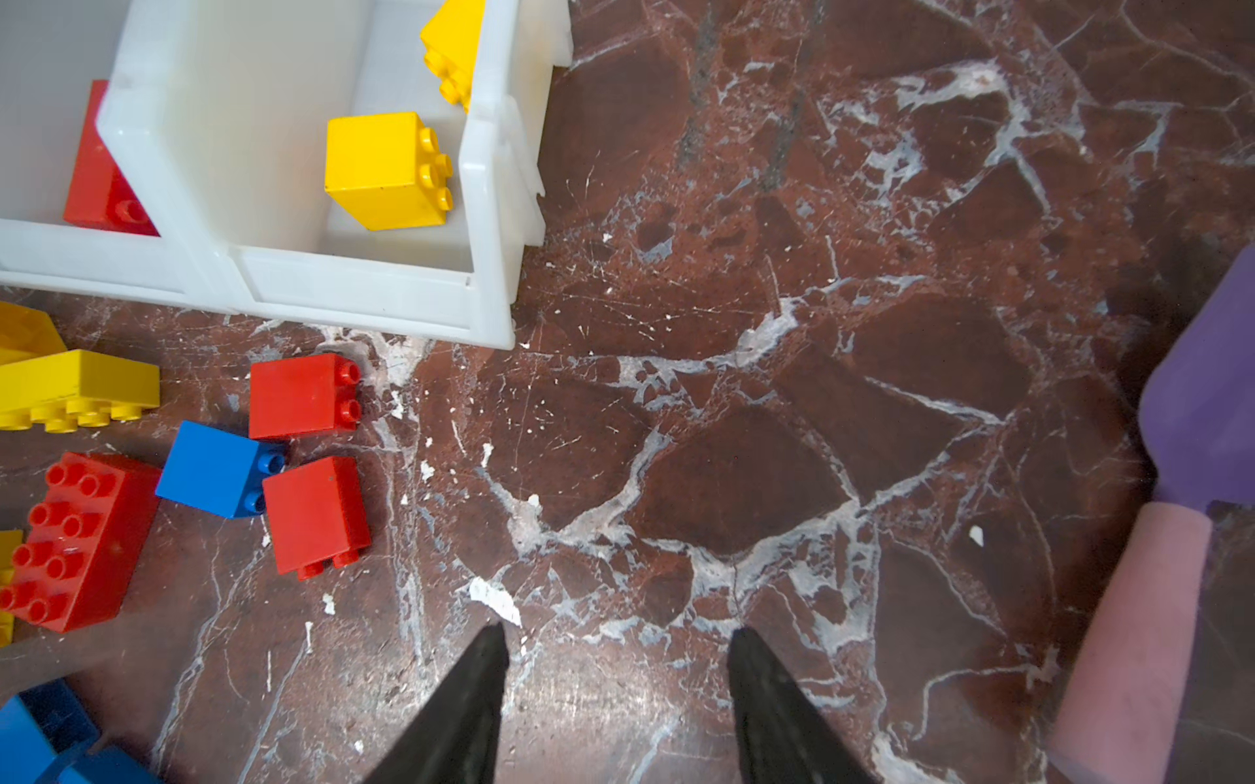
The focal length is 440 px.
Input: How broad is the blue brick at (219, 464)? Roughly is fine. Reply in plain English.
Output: For the blue brick at (219, 464), the width is 4 centimeters.
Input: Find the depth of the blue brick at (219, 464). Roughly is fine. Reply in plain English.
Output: Along the camera's viewing axis, the blue brick at (219, 464) is 19 centimeters out.
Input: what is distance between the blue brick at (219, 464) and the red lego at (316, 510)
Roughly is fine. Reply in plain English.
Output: The straight-line distance between the blue brick at (219, 464) and the red lego at (316, 510) is 5 centimeters.
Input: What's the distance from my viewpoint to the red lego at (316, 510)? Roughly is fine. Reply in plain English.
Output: In camera coordinates, the red lego at (316, 510) has a depth of 19 centimeters.
